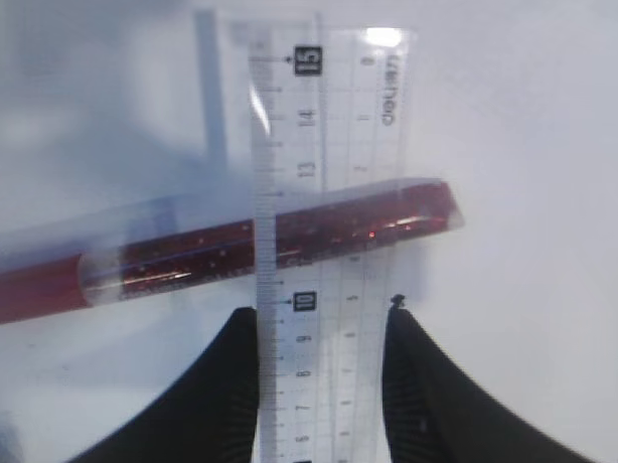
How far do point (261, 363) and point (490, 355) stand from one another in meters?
0.078

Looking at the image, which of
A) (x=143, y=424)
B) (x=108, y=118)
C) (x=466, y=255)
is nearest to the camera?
(x=143, y=424)

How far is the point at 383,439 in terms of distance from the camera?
0.502 ft

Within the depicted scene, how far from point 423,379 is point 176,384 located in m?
0.042

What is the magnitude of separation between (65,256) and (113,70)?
47 mm

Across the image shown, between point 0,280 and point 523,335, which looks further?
point 523,335

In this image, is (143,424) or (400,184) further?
(400,184)

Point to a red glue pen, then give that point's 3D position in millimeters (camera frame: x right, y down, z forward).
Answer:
(292,242), at (-4, 3, 118)

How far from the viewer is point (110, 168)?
0.122 metres

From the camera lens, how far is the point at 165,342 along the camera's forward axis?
13.8 centimetres

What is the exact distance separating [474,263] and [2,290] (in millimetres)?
122

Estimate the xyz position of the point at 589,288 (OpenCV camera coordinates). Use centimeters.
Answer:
(8.4, 1.7, 14.9)

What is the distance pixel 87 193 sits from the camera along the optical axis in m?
0.123

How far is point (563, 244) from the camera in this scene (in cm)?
14.3

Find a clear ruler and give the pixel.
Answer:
(327, 171)

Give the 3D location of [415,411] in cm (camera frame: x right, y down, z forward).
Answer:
(1.8, 3.0, 8.6)

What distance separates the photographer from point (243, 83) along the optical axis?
0.389 ft

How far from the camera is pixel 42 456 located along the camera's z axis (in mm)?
144

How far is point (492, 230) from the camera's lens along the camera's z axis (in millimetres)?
139
